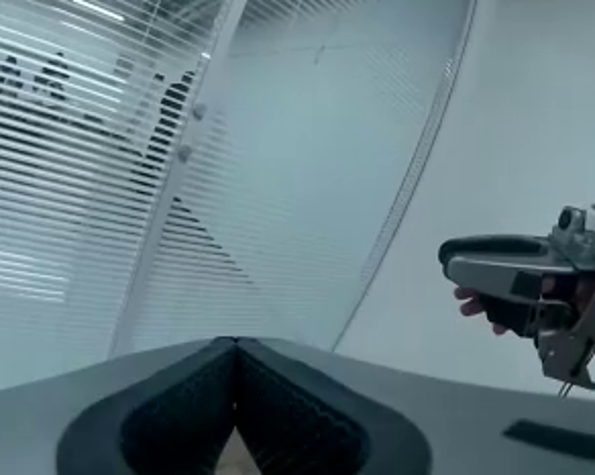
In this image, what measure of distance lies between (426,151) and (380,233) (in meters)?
0.464

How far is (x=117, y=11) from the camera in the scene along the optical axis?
0.484 meters

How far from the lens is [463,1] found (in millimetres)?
1245

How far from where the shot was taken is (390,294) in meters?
1.557

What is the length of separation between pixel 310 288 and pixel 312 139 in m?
0.640

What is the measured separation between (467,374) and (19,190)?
1.752m

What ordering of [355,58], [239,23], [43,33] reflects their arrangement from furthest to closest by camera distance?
[355,58], [239,23], [43,33]

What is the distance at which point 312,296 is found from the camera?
4.528 ft

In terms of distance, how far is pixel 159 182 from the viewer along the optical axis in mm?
734

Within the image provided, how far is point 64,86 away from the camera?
490mm

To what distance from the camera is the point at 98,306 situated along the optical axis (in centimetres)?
76.7

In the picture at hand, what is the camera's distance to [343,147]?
1.112 meters

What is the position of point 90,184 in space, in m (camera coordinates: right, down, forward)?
(-0.495, -0.118, 0.625)

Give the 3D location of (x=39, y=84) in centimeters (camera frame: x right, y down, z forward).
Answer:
(-53.8, -31.5, 45.2)

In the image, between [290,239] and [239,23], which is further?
[290,239]

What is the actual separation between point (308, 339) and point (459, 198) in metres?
0.968

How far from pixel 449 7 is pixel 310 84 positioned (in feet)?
3.163

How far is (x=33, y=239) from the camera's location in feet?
1.902

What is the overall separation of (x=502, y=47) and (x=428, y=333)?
54.78 inches

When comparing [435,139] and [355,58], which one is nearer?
[355,58]

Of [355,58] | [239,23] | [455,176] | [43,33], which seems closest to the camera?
[43,33]

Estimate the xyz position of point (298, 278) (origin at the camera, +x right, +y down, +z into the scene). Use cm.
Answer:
(0.6, 16.5, 126.3)
